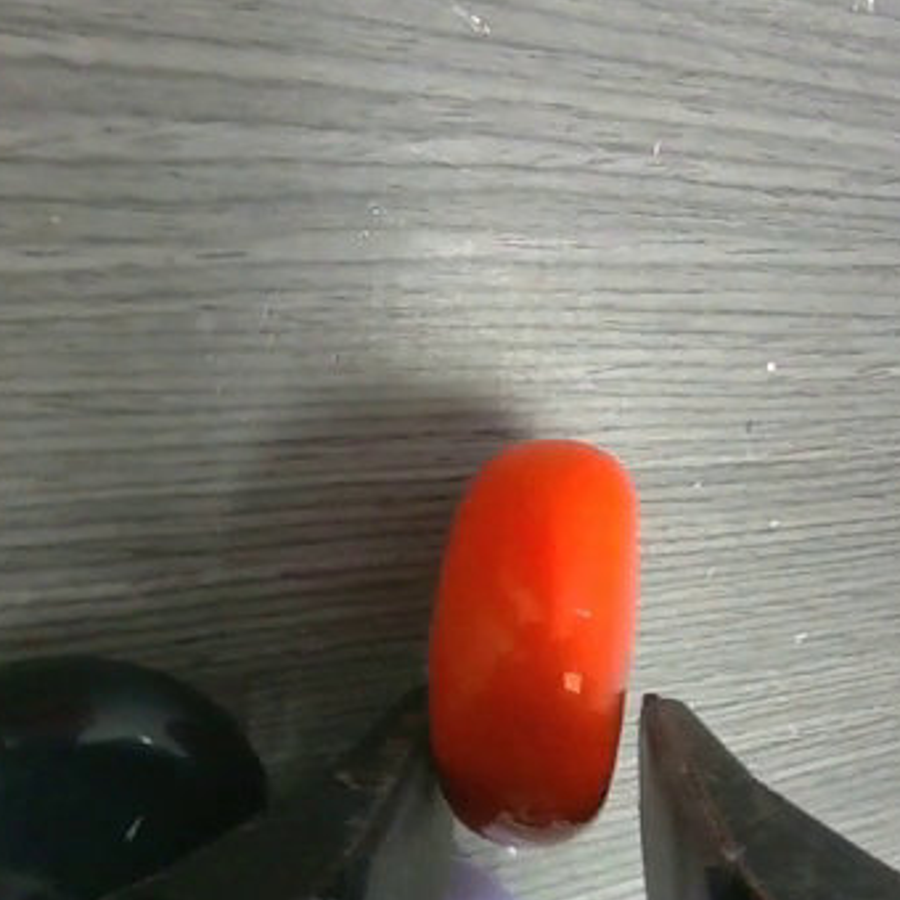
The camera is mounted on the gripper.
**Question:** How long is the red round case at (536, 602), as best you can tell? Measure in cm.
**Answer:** about 4.6 centimetres

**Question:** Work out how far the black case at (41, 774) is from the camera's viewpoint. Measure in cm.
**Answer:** about 10.8 centimetres

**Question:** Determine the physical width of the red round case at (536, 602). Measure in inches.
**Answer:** about 0.9 inches

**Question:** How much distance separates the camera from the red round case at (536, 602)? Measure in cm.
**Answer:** about 10.9 centimetres

